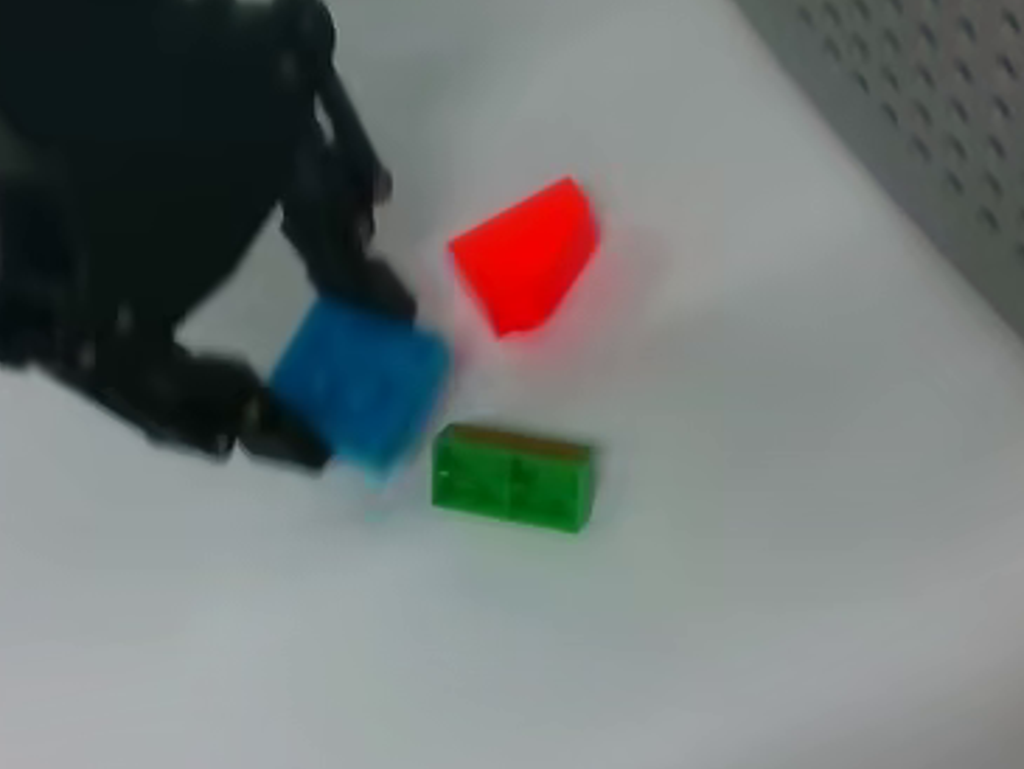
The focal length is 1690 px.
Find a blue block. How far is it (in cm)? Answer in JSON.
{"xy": [366, 385], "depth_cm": 34.9}
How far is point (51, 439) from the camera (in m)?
0.388
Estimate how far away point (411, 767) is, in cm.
32.5
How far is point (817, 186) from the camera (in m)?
0.372
